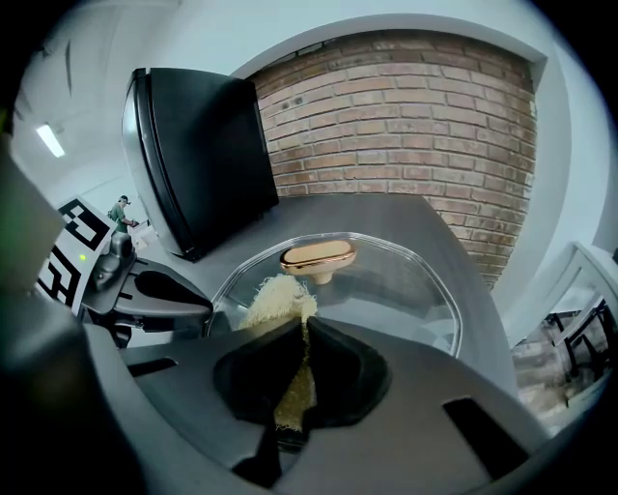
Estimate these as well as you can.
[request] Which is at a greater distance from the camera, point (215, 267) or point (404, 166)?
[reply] point (404, 166)
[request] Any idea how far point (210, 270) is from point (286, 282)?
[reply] 23.3 cm
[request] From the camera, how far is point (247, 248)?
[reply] 32.2 cm
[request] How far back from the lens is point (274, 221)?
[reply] 45.0 cm
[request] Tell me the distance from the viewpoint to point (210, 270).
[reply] 26.9 cm
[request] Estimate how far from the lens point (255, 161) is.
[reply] 42.8 cm
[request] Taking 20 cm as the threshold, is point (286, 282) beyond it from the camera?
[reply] no
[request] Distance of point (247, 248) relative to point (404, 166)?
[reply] 62.4 cm
